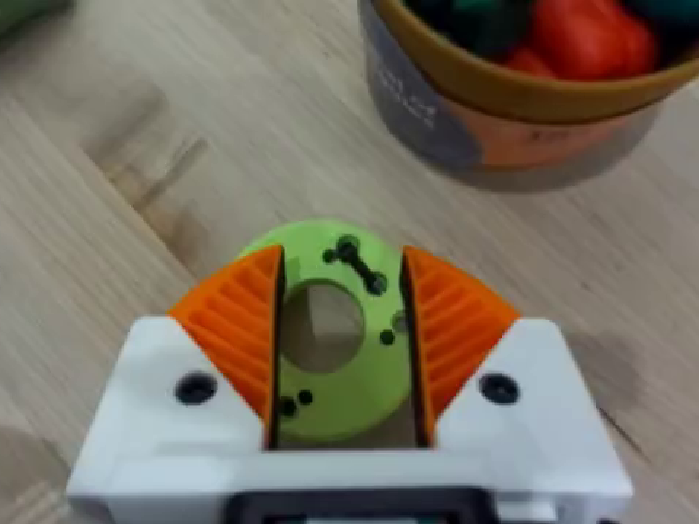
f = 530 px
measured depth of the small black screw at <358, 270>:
0.22m
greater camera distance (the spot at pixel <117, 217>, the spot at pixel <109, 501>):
the spot at pixel <117, 217>
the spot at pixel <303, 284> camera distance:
0.23m
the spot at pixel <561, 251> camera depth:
0.24m
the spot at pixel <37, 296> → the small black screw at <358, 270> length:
0.14m
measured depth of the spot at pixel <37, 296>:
0.23m
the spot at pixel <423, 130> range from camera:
0.21m
